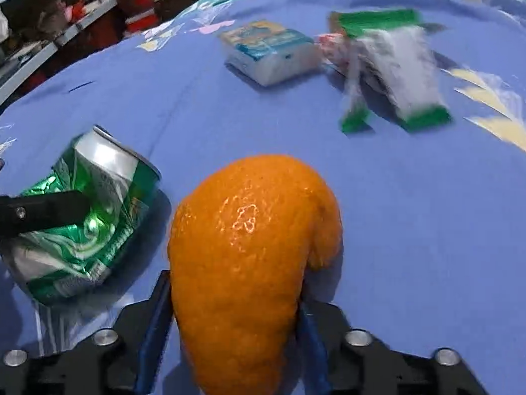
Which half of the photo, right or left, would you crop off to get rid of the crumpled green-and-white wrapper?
right
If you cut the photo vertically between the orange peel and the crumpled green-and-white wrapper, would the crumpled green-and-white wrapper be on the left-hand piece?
no
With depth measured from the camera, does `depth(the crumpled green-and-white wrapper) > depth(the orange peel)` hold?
yes
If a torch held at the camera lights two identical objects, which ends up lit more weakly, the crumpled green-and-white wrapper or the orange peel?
the crumpled green-and-white wrapper
